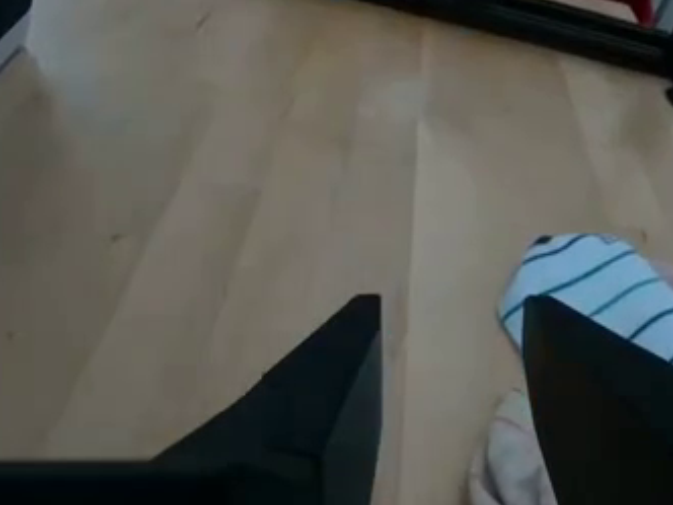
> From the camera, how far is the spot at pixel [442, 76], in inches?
Somewhere near 19.8 inches.
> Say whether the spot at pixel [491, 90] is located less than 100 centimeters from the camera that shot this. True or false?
true
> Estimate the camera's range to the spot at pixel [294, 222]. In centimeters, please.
It's 35.3 centimeters away.
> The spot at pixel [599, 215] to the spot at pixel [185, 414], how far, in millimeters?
About 283 millimeters.
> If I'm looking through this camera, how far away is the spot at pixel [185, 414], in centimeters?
Roughly 26.3 centimeters.
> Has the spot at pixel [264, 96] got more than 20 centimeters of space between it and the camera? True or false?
true
